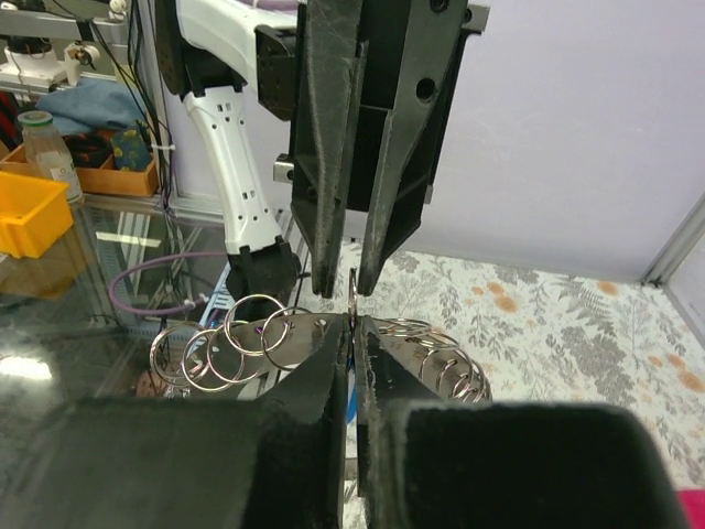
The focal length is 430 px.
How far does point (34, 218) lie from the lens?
0.652 m

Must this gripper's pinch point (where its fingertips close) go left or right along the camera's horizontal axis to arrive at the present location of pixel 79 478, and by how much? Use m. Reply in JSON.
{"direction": "left", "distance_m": 0.019}

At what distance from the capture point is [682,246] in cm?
83.9

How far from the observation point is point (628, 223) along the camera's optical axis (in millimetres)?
839

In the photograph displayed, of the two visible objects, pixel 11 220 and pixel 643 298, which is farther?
pixel 643 298

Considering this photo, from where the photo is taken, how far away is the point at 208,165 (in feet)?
2.711

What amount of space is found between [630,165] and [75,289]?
94.9cm

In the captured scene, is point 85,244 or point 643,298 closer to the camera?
point 85,244

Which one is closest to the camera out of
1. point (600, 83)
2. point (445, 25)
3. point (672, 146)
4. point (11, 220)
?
point (445, 25)

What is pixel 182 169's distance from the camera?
0.833 metres

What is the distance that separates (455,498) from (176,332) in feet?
2.106

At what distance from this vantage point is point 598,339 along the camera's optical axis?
717mm

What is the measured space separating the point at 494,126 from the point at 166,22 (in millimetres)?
529

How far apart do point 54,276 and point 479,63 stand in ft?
2.452

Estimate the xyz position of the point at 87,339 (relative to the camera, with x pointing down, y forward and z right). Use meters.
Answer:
(0.096, 0.581, -0.366)

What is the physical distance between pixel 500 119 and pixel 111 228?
0.708m

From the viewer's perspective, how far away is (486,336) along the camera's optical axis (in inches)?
27.09

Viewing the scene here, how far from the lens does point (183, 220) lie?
815 millimetres

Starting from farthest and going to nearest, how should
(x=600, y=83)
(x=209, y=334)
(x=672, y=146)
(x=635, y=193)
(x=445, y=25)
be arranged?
(x=635, y=193) → (x=672, y=146) → (x=600, y=83) → (x=209, y=334) → (x=445, y=25)

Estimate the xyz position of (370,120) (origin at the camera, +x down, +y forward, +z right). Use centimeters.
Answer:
(-6.1, 17.8, 0.6)

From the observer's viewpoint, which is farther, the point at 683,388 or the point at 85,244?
the point at 85,244

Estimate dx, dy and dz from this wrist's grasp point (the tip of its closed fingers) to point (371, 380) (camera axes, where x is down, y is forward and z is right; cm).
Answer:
(0.4, -6.1, 0.4)

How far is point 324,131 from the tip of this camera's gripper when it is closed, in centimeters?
6.9

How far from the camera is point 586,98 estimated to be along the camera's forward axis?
699mm

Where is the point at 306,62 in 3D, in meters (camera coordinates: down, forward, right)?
(-0.078, 0.161, -0.019)

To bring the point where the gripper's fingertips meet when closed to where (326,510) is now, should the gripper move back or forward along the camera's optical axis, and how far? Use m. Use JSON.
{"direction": "back", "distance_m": 0.087}

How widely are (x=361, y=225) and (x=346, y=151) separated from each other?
71.9cm
